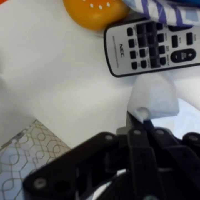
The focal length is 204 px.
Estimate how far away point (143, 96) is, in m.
0.157
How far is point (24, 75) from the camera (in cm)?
24.5
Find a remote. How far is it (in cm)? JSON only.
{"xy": [189, 41], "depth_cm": 18.6}
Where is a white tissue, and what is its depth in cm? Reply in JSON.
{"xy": [154, 96], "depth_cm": 15.5}
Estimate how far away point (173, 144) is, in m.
0.114
